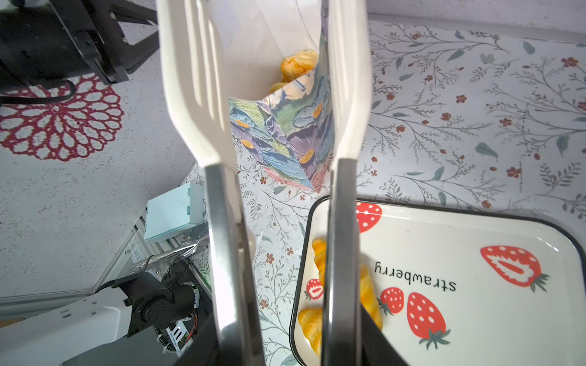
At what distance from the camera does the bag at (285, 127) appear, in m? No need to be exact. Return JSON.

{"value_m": 0.22}

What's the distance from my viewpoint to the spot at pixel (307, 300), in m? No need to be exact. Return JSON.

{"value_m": 0.36}

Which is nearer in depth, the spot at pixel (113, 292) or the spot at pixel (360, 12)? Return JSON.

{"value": "spot at pixel (360, 12)"}

